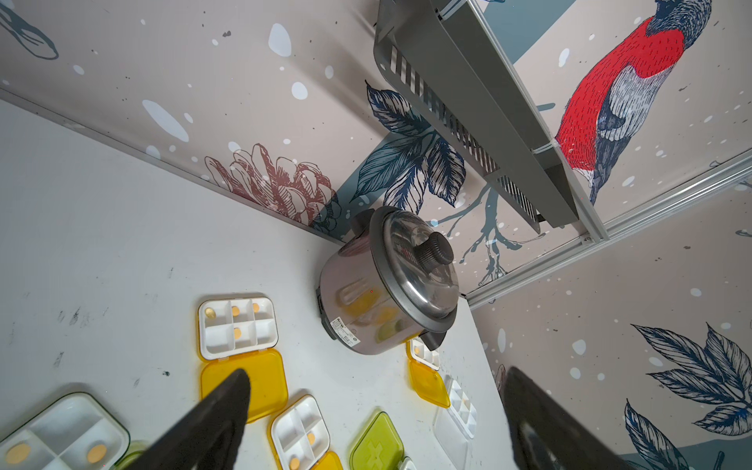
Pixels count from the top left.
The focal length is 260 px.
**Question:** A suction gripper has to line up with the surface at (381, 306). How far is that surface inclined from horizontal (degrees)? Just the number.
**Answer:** 88

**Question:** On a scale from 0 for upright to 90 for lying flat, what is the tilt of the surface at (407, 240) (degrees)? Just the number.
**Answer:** 81

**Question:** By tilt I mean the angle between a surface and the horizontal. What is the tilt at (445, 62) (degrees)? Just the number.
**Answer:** 71

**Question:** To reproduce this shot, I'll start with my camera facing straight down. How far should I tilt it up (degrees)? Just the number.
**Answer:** 59

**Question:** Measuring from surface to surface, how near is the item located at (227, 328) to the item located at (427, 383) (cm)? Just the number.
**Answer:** 29.1

